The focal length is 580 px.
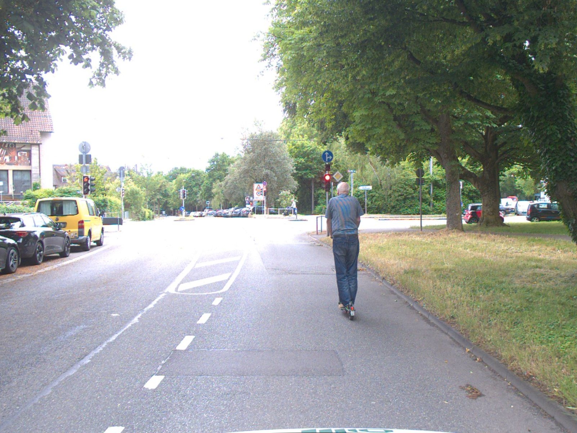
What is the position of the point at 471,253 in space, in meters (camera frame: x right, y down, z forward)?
(4.46, 0.87, 14.02)

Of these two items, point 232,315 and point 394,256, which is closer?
point 232,315

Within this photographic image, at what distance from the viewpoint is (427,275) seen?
36.6 ft

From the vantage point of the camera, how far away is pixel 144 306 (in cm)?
931

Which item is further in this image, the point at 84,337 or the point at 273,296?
the point at 273,296

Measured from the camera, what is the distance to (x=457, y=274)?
10892 mm

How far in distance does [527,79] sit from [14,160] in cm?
5897

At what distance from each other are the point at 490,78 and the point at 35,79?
9.88 metres

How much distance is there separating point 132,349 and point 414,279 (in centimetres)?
551

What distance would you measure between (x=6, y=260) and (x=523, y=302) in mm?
12059

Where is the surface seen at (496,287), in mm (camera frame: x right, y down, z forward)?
(3301, 1065, 9087)

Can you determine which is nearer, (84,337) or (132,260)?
(84,337)

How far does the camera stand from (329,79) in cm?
1213

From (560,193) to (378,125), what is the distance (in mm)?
11944

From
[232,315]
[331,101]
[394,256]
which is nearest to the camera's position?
[232,315]

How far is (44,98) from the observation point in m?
13.6

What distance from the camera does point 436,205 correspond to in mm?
60840

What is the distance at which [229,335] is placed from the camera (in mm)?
7208

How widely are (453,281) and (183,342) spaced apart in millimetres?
5276

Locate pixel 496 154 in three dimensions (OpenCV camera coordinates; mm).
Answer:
(10959, -3077, 30135)

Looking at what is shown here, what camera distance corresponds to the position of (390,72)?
34.6 ft

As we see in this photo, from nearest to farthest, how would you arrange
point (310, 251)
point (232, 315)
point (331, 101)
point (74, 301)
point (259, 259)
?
1. point (232, 315)
2. point (74, 301)
3. point (259, 259)
4. point (310, 251)
5. point (331, 101)

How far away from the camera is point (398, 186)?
198 ft
